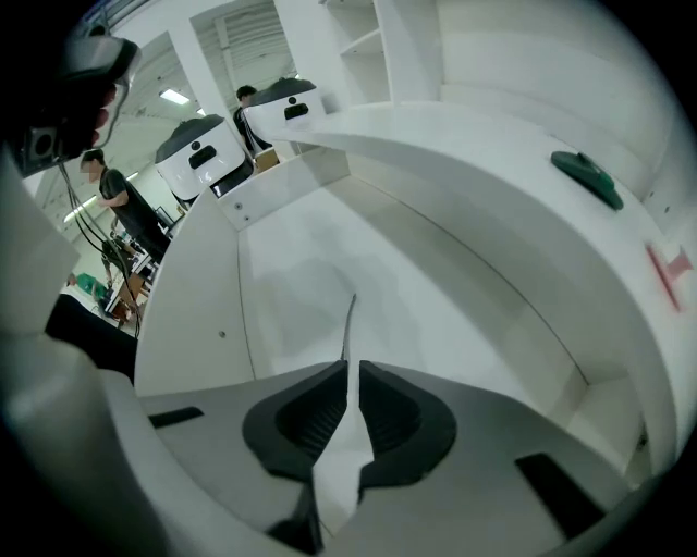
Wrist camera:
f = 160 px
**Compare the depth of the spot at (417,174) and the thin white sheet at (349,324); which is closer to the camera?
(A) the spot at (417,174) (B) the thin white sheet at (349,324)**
(A) the spot at (417,174)

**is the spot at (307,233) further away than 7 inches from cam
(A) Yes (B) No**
(A) Yes

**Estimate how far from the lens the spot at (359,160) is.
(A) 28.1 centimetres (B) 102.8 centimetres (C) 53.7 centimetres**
(A) 28.1 centimetres

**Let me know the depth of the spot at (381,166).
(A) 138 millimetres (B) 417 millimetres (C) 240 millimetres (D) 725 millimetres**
(C) 240 millimetres

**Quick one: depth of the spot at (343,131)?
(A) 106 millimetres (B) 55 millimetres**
(A) 106 millimetres

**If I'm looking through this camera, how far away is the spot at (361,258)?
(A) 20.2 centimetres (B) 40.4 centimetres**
(A) 20.2 centimetres

